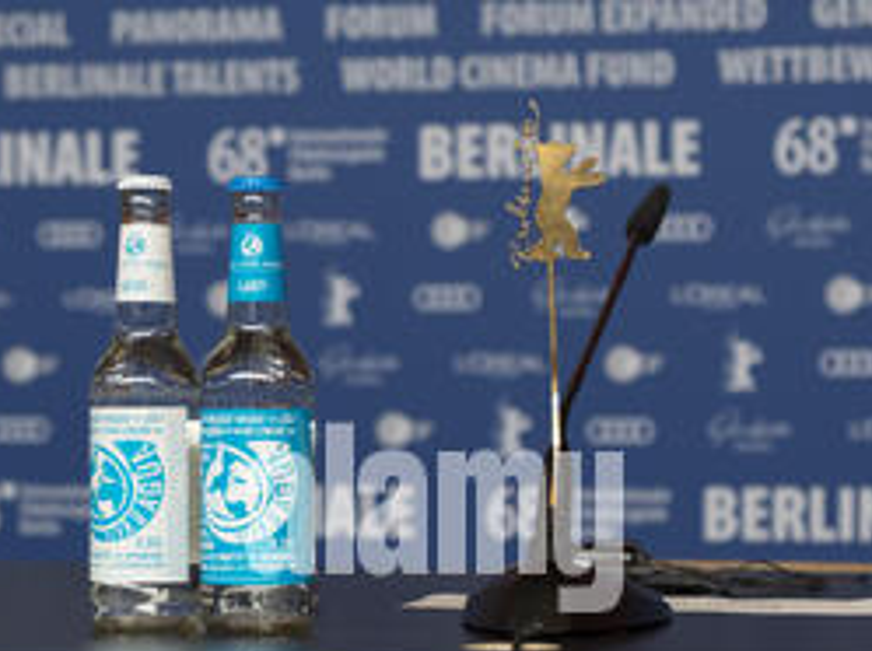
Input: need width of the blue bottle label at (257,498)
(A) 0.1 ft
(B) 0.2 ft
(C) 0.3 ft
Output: (B) 0.2 ft
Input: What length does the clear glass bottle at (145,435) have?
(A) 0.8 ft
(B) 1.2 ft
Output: (A) 0.8 ft
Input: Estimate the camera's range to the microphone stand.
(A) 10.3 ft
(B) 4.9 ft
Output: (B) 4.9 ft
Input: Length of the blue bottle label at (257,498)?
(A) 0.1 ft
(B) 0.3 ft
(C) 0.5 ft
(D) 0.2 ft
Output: (B) 0.3 ft
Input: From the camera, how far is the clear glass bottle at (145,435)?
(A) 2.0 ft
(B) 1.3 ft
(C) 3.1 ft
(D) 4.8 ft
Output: (D) 4.8 ft
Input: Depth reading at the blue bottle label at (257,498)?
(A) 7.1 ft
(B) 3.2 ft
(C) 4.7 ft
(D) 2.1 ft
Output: (C) 4.7 ft
